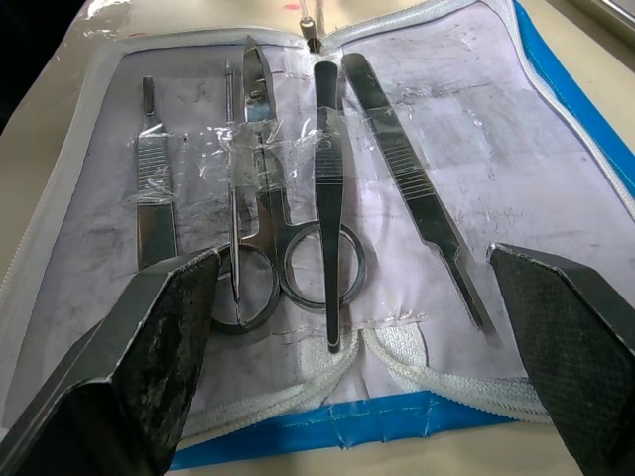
Report the depth value at the spot at <460, 433>. A rough figure will do.
Answer: The spot at <460, 433> sits about 8 cm away.
Is the spot at <228, 129> less than 6 cm away from where the picture was taken? Write 1 for yes and 0 for no.
Answer: 0
I need to know which of the spot at <615, 140> and the spot at <479, 313> is farther from the camera.
Answer: The spot at <615, 140> sits farther back.
Let me know the depth of the spot at <241, 179>. A rough figure will do.
Answer: I'd say 12 cm.
i need the depth for the spot at <342, 17>
A rough figure will do.
Answer: Around 17 cm.
